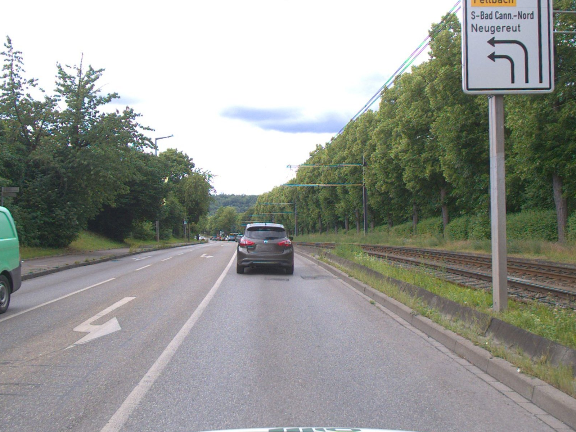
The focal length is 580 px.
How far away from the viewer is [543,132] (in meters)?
31.3

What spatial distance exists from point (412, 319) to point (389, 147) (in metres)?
40.8

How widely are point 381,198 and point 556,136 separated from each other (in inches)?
1247

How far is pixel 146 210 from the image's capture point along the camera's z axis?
46098 mm

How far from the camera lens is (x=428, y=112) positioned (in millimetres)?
41333

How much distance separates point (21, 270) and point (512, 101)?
23.5m

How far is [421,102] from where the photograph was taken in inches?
1625

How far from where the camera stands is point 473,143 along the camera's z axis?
33.0m

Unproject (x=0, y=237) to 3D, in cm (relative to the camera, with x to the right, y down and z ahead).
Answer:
(-496, 35, 1002)

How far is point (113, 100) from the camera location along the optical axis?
3125 centimetres

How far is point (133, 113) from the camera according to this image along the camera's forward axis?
30.9m

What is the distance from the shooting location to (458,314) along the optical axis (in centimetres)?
852

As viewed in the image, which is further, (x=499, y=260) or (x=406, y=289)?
(x=499, y=260)

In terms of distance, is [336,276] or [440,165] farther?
[440,165]

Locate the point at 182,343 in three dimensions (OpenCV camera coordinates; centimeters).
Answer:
(-131, 151, 721)

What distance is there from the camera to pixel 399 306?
33.4 feet

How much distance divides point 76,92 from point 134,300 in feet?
74.3

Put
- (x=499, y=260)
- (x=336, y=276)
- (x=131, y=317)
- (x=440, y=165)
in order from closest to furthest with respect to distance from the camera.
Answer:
(x=131, y=317) → (x=336, y=276) → (x=499, y=260) → (x=440, y=165)

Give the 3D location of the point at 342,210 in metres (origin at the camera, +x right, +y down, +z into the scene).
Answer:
(7.28, -0.70, 77.21)

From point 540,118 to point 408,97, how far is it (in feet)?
46.2

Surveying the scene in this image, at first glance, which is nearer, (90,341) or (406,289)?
(90,341)

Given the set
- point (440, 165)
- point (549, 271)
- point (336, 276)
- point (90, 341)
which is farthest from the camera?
point (440, 165)

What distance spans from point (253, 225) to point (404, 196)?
35.4 metres
